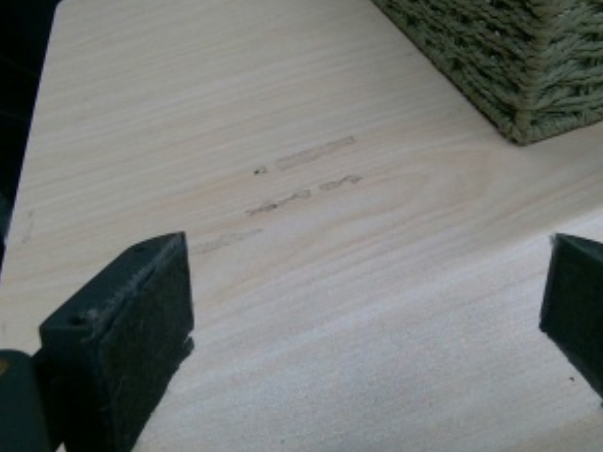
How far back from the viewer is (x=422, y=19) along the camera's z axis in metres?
0.25

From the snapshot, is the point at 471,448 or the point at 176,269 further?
the point at 471,448

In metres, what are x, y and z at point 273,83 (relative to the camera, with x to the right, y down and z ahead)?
(-0.016, -0.085, 0.269)

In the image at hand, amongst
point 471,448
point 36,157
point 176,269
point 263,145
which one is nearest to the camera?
point 176,269

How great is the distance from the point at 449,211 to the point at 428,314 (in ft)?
0.16

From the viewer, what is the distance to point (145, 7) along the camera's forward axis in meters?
0.38

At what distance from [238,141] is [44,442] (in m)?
0.20

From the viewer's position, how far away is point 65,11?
0.41 metres

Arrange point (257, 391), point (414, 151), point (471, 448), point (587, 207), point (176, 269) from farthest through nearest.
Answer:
point (414, 151) > point (587, 207) > point (257, 391) > point (471, 448) > point (176, 269)

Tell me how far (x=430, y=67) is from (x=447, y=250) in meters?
0.13

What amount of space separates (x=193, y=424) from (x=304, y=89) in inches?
7.28

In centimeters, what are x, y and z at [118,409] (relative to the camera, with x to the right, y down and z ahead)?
(-2.9, 2.9, 7.2)

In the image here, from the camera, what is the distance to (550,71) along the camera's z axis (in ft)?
0.56

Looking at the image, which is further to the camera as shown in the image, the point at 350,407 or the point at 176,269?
the point at 350,407

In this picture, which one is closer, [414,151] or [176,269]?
[176,269]

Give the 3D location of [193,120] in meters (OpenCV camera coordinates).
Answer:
(-0.061, -0.060, 0.259)

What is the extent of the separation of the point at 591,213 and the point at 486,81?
0.08m

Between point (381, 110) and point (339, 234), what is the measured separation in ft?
0.27

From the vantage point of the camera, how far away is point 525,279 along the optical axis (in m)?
0.15

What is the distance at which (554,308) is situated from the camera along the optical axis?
0.292 feet

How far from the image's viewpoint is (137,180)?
0.765 ft

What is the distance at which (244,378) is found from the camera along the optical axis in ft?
0.50

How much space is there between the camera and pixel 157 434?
0.478 feet
